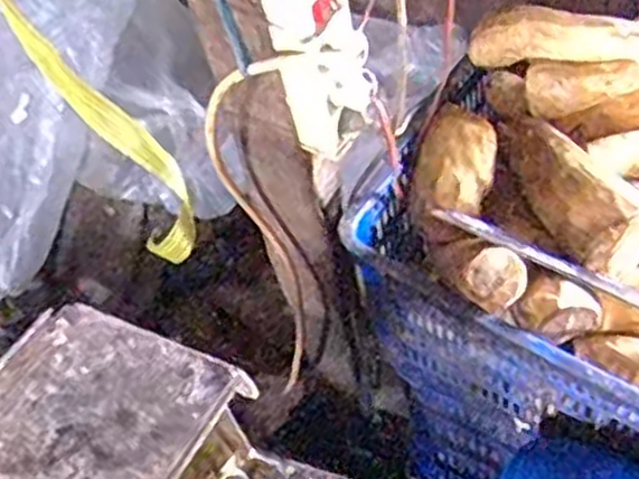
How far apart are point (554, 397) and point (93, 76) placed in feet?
3.007

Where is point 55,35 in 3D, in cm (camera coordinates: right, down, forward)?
(-39.2, -31.2, 134.2)

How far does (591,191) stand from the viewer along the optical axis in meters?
0.762

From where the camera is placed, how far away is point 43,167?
4.634 ft

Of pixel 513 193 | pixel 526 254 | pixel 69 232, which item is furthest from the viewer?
pixel 69 232

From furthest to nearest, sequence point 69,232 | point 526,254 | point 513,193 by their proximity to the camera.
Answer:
point 69,232 → point 513,193 → point 526,254

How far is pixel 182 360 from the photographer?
586mm

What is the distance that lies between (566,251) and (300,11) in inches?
13.65

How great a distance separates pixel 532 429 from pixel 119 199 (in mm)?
920

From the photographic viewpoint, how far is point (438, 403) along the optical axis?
1.012m

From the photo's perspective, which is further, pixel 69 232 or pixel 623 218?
pixel 69 232

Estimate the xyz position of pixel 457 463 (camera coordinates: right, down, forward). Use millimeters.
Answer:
(188, 305, 1124)

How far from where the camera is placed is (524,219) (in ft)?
2.667

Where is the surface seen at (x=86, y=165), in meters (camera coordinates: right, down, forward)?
(-0.383, -0.127, 1.489)

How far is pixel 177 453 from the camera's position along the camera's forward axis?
546 millimetres

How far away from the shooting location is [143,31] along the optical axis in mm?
1386

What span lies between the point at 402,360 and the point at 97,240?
762 millimetres

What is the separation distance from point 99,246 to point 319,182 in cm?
83.0

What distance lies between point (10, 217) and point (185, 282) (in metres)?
0.298

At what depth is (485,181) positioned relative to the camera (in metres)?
0.844

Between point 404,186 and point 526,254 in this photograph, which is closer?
point 526,254

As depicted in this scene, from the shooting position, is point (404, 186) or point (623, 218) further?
point (404, 186)

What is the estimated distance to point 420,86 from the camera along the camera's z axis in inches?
51.63
